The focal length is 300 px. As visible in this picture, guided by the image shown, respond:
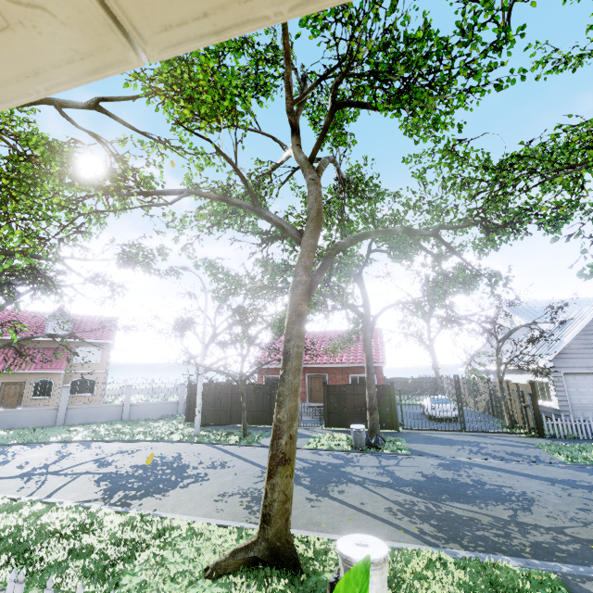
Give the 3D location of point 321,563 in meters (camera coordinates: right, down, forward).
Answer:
(0.44, 4.65, 5.15)

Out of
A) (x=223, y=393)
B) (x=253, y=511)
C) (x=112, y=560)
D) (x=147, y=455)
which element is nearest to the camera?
(x=112, y=560)

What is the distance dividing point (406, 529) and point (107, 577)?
222 inches

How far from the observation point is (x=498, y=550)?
5.60 metres

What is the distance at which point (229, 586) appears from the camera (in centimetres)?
455

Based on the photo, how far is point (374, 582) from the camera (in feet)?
11.7

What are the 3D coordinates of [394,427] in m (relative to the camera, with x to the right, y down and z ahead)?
(5.30, 7.10, 16.06)

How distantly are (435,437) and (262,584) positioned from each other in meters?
12.7

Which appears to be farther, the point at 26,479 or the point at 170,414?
the point at 170,414

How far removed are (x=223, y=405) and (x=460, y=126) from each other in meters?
18.3

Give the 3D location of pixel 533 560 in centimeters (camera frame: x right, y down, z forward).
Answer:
(425, 473, 532)

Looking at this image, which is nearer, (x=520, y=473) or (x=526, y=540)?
(x=526, y=540)

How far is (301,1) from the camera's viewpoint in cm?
46

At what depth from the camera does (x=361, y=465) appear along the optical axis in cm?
1073

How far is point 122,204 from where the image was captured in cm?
1072

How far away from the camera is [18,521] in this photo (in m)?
6.58

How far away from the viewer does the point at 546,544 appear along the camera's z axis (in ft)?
18.9

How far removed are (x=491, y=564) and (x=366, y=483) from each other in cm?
422

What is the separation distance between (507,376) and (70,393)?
37445 millimetres

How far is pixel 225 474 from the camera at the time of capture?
9.84 m

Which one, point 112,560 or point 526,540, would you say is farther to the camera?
point 526,540

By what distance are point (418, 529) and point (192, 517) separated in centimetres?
512

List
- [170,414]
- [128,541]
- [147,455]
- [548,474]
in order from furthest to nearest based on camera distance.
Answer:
1. [170,414]
2. [147,455]
3. [548,474]
4. [128,541]
